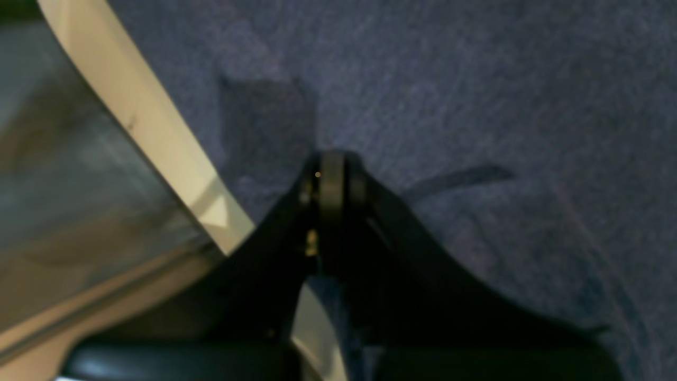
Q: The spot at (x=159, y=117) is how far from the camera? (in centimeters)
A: 17.6
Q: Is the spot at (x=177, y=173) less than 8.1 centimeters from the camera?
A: Nope.
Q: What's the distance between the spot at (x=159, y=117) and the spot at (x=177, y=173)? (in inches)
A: 1.4
